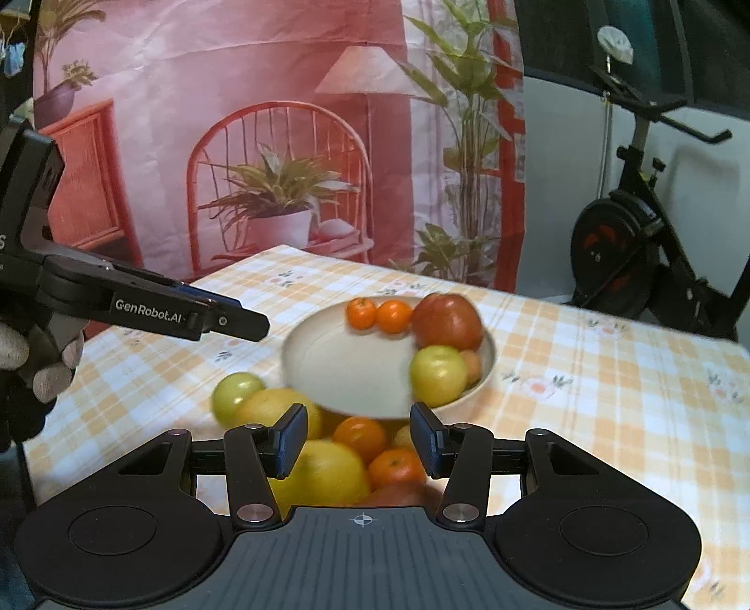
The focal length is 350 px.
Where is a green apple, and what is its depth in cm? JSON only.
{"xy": [438, 371], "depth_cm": 25.1}
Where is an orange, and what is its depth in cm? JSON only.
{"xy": [363, 435], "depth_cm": 20.9}
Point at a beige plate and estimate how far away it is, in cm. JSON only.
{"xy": [350, 371], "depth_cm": 32.0}
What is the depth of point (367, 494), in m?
0.173
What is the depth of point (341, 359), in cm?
33.7
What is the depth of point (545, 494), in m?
0.057
